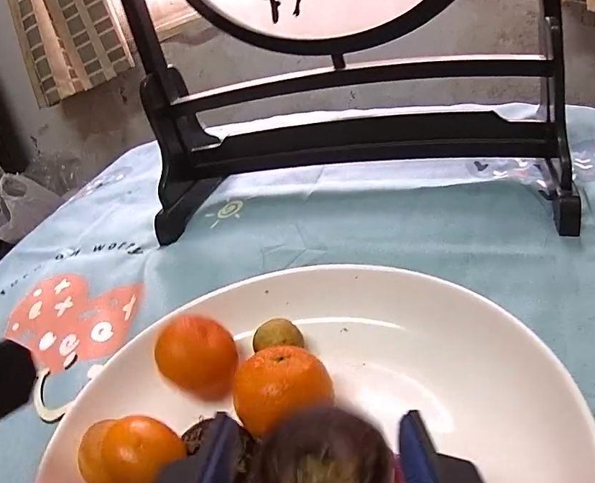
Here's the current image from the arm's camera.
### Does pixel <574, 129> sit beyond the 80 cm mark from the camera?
No.

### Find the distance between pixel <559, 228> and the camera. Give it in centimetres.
28.1 cm.

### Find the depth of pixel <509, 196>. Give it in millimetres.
326 mm.

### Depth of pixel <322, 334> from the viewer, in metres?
0.242 m.

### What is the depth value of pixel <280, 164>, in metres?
0.406 m.

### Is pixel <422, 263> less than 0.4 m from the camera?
Yes.

